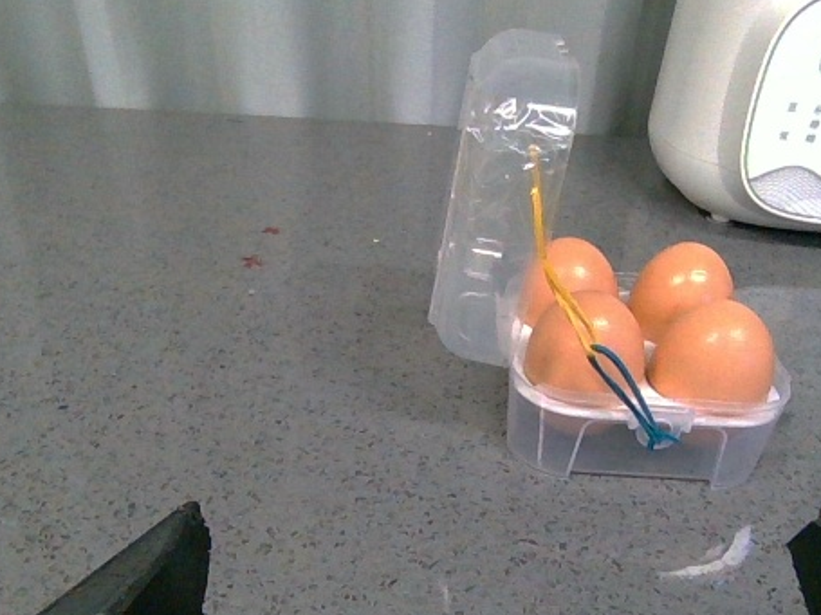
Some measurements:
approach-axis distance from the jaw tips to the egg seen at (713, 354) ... 14 centimeters
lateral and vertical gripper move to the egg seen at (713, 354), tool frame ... 8 centimeters right, 4 centimeters down
